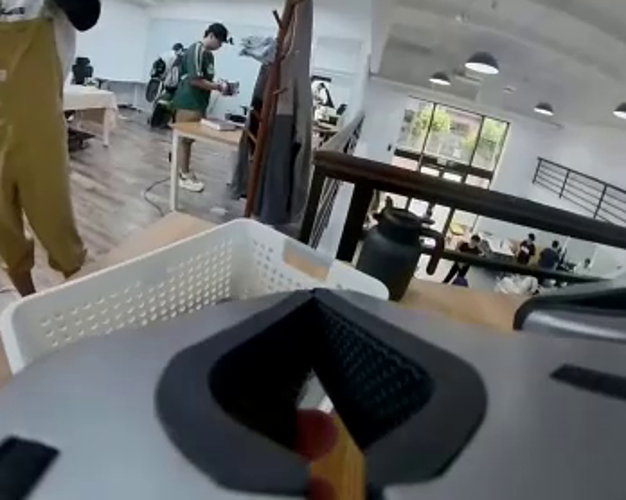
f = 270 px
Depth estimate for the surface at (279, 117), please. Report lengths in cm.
around 99.2 cm
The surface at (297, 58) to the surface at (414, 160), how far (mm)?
around 6541 mm
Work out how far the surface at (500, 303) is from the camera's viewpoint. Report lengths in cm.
around 72.0 cm
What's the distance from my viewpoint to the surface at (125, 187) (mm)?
around 2234 mm
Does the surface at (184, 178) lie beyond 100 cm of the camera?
yes
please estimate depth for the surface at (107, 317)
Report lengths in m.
around 0.273 m
